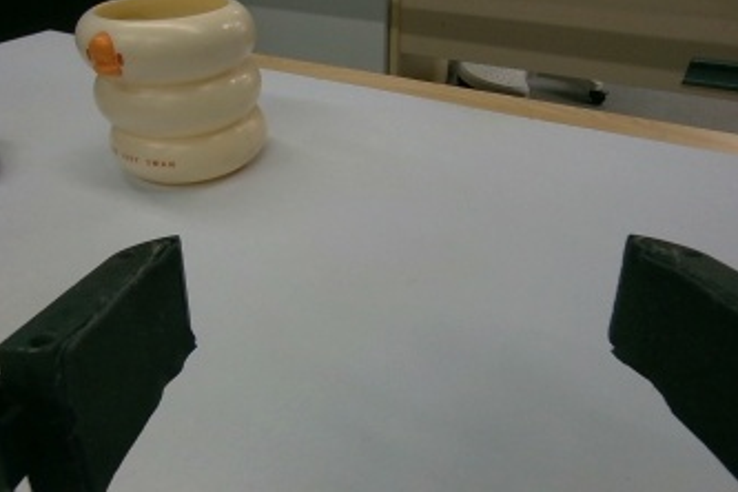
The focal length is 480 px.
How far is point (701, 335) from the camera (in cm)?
7.5
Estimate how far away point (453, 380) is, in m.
0.188
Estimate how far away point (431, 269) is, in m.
0.241
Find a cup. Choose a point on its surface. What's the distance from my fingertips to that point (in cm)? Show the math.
Where the fingertips would meet: pixel (396, 253), depth ≈ 11.2 cm
Cup: pixel (176, 85), depth ≈ 27.0 cm
Forward = object depth - fingertip depth = 27.0 - 11.2 = 15.8 cm
Right of the fingertips ≈ -11.1 cm
Down from the fingertips ≈ -8.5 cm
Straight-line distance = √(forward² + right² + down²) = √(15.8² + (-11.1)² + (-8.5)²) = 21.1 cm
